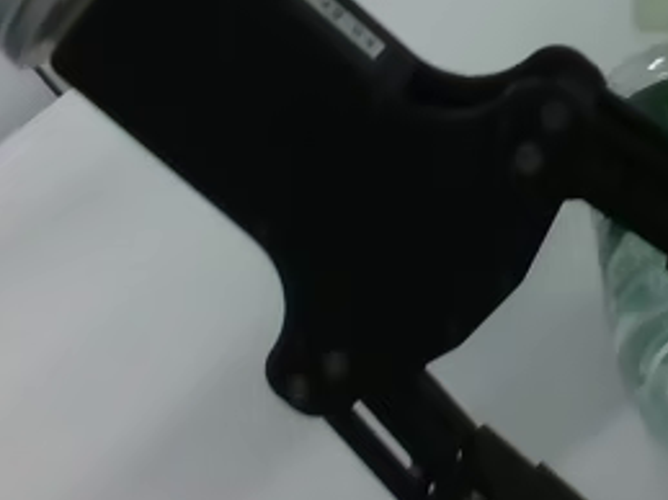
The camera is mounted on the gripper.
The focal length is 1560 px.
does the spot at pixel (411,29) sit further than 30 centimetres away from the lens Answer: Yes
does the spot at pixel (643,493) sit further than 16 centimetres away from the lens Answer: Yes
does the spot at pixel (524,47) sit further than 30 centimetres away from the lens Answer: Yes
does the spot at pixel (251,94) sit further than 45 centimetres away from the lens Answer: No
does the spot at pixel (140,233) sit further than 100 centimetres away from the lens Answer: No
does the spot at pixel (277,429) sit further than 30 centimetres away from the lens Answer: Yes
